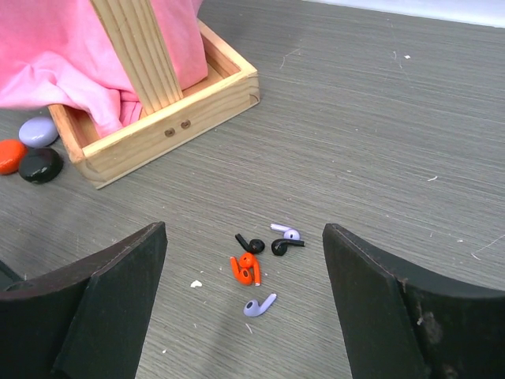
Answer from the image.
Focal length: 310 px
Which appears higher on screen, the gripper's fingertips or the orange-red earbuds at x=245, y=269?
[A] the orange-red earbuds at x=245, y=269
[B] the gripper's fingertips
[B]
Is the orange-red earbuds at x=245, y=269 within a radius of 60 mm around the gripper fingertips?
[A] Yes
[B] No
[B]
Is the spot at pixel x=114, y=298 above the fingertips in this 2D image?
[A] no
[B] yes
[A]
